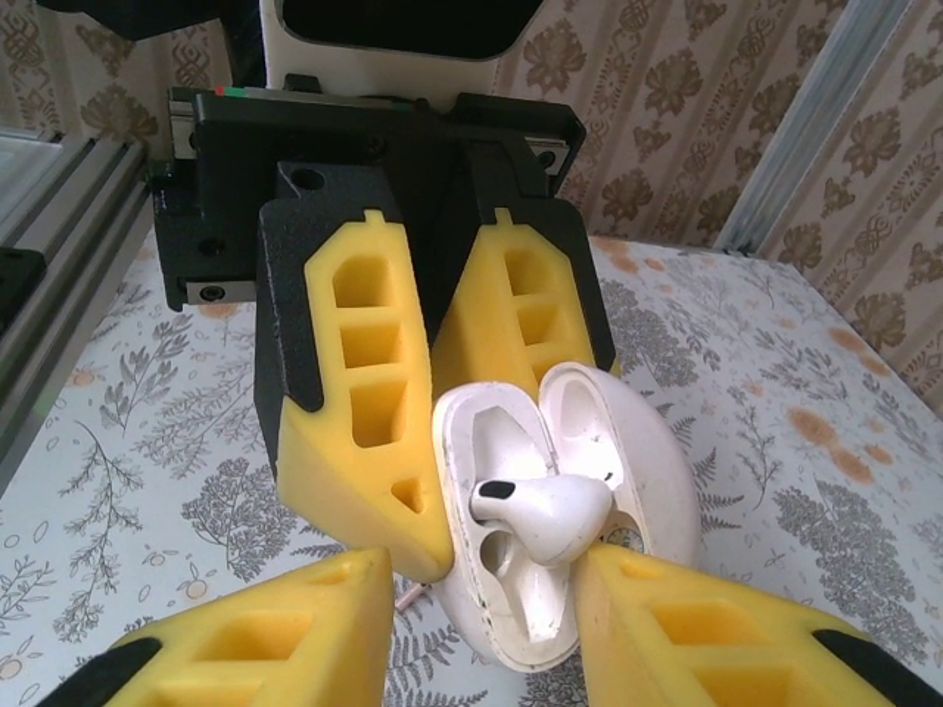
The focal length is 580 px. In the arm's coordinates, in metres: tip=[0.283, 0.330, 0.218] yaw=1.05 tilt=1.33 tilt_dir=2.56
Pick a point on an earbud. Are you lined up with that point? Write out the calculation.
Earbud: pixel (547, 508)
Where the gripper would land, going straight down: (483, 572)
Offset right in the picture: about 0.005 m
Offset up in the picture: about 0.001 m
Picture right, in the arm's axes = (cos(yaw), sin(yaw)) = (cos(1.05), sin(1.05)) = (0.498, 0.867)
Picture up, in the arm's axes = (-sin(yaw), cos(yaw)) = (-0.867, 0.498)
Move = offset right * picture right + offset up * picture up = 0.005 * (0.498, 0.867) + 0.001 * (-0.867, 0.498) = (0.002, 0.005) m
Target = tip + move = (0.283, 0.330) + (0.002, 0.005) = (0.285, 0.335) m
Length of the move = sqrt(0.002^2 + 0.005^2) = 0.005 m
Lined up (within 0.02 m)? 0.005 < 0.02, so yes
